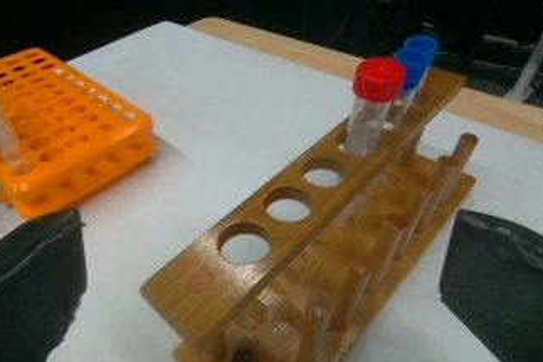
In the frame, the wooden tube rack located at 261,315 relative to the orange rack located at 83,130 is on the right.
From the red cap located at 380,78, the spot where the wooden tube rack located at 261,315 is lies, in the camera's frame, 4.6 centimetres to the left, 11.7 centimetres down and 5.1 centimetres forward.
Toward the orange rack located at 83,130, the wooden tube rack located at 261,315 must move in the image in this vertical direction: up.
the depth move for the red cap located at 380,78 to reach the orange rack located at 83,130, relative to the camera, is farther
